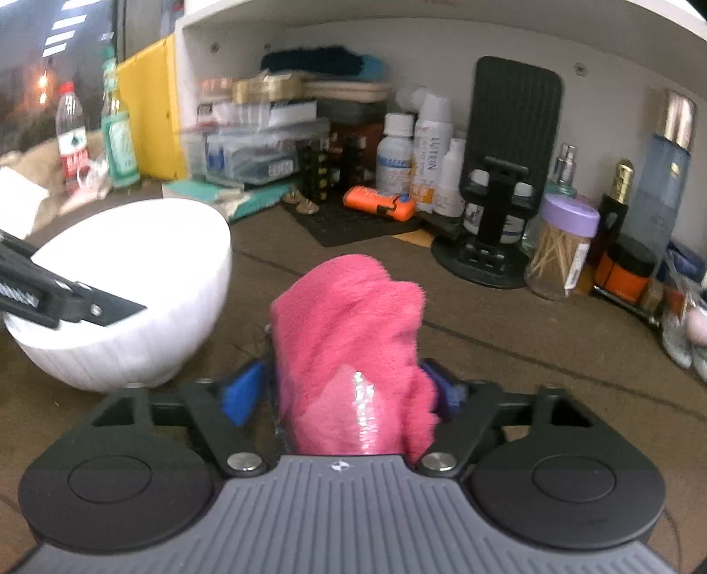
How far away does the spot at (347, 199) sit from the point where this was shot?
0.305 m
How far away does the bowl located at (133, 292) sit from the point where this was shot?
0.168 m
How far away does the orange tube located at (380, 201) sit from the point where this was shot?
0.297 m
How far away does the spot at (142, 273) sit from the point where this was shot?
0.168 m
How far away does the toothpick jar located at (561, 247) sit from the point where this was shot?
0.201 m
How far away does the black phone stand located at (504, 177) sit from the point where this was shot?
0.213 m
